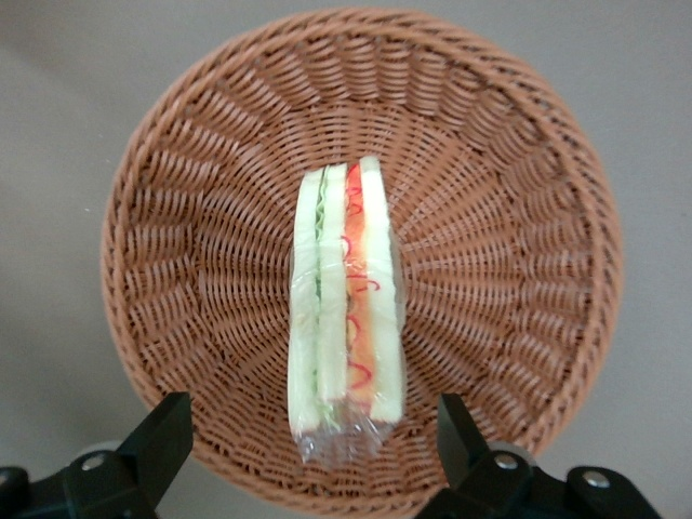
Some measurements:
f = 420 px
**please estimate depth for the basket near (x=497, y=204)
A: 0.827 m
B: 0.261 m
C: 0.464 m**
B: 0.261 m

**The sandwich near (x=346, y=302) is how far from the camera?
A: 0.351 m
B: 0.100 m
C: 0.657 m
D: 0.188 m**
D: 0.188 m

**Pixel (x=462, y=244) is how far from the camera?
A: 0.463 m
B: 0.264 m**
B: 0.264 m

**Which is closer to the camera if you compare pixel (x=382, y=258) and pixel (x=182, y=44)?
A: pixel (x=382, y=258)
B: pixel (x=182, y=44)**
A: pixel (x=382, y=258)

